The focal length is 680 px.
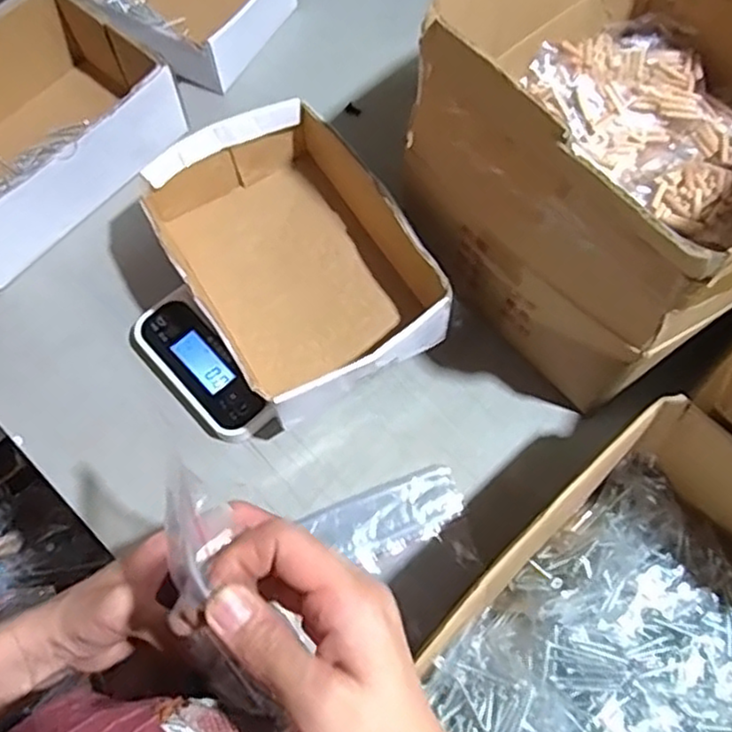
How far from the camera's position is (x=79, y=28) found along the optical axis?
0.703m

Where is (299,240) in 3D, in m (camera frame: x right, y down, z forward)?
(-0.060, -0.113, 0.610)

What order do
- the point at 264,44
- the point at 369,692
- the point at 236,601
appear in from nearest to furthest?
the point at 369,692 < the point at 236,601 < the point at 264,44

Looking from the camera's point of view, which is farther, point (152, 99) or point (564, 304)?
point (152, 99)

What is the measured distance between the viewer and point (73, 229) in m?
0.653

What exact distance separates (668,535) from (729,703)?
11.3 cm

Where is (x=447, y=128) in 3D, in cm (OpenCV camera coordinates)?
(5.8, -16.9, 48.0)

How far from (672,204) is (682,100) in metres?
0.121

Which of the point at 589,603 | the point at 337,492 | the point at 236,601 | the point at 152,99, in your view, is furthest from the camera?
the point at 152,99

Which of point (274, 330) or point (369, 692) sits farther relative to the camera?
point (274, 330)

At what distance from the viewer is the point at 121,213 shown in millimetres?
660

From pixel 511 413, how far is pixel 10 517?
0.686 meters

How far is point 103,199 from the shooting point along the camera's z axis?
661mm

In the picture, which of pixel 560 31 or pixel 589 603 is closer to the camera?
pixel 589 603

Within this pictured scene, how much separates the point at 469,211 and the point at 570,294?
0.099 meters

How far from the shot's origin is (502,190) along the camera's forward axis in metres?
0.466

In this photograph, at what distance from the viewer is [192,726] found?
31.1 centimetres

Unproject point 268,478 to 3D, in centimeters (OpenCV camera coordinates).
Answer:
(-8.1, 9.4, 56.3)

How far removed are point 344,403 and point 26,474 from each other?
61.5 centimetres

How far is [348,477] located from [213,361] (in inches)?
6.03

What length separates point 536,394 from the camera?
22.90 inches

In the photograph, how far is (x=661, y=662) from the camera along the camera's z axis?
1.499 feet

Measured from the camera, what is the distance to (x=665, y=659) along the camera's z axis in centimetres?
45.8
